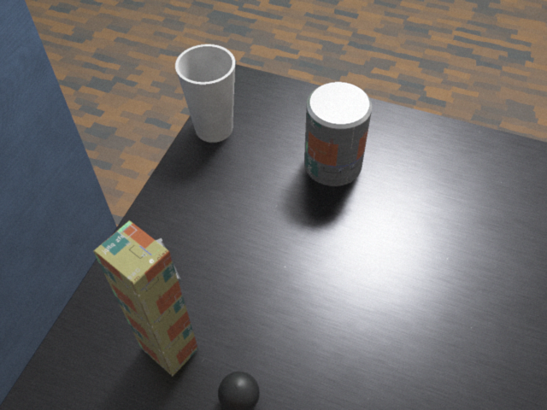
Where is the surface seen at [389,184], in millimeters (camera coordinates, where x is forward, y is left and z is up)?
(734, -144, 26)

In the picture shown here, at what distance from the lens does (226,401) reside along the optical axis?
0.545 meters

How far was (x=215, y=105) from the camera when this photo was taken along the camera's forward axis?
28.30 inches

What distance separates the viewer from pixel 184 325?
1.803 ft

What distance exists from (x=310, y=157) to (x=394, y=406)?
0.297 m

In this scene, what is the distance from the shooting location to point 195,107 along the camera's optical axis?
0.725 meters

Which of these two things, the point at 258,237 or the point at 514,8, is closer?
the point at 258,237

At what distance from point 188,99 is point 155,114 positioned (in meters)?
1.406

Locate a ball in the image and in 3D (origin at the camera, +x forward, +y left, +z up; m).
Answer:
(238, 391), at (0.543, 0.032, -0.172)

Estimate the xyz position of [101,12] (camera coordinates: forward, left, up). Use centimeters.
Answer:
(243.3, 71.2, 79.6)

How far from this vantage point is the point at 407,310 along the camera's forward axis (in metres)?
0.632

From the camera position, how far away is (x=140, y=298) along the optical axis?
45.7cm

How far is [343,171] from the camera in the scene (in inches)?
27.81

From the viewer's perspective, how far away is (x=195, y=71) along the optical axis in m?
0.745

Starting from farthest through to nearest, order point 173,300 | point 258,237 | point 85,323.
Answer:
1. point 258,237
2. point 85,323
3. point 173,300

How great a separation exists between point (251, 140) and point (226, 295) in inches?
9.04

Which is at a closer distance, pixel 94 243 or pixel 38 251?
pixel 38 251

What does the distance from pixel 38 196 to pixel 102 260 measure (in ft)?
2.480

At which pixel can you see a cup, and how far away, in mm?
(208, 96), 702 mm
